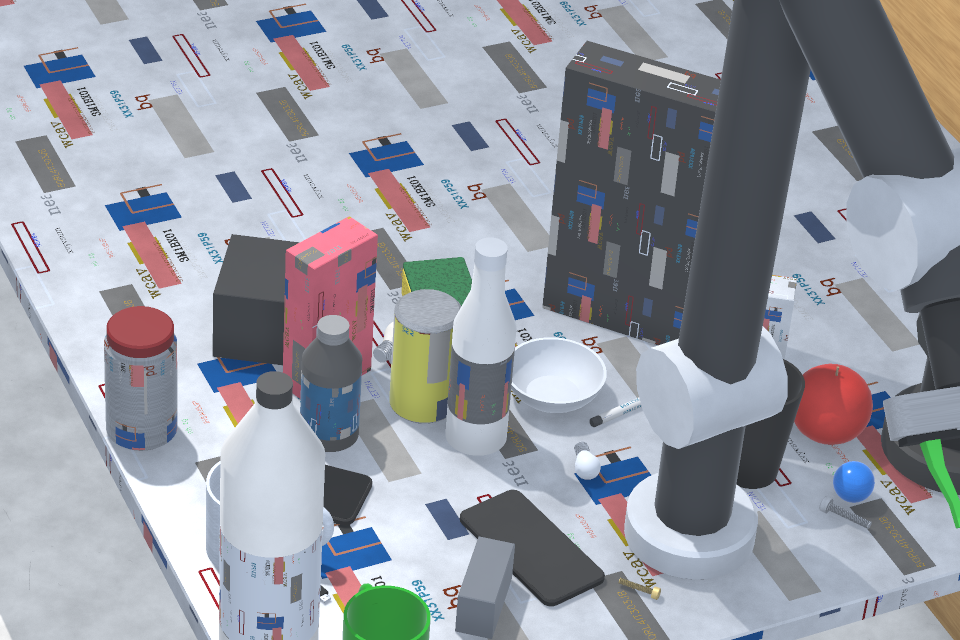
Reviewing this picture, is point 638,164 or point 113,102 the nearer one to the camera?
point 638,164

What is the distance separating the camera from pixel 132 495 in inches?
106.77

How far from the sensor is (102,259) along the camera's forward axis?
298.7 cm

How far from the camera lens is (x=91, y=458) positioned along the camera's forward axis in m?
3.674

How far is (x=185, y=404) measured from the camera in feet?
9.239

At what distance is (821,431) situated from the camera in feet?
9.157

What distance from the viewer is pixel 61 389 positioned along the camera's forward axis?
3.775 m

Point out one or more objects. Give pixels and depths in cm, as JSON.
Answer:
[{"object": "bowl", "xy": [556, 374], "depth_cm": 288.0}, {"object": "bottle", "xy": [332, 385], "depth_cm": 272.2}]

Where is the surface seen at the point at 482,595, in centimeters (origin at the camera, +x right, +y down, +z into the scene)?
(0.2, 24.6, 256.8)

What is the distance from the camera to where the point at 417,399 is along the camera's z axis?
2792 millimetres

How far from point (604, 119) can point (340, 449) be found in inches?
16.15

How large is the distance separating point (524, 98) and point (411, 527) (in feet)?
2.398

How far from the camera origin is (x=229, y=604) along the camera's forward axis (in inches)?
97.94

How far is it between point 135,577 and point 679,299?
3.087ft

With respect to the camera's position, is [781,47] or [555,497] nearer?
[781,47]

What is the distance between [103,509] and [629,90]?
113.3cm

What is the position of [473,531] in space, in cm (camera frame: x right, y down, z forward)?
(-0.6, 19.8, 269.1)

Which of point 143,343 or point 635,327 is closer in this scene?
point 143,343
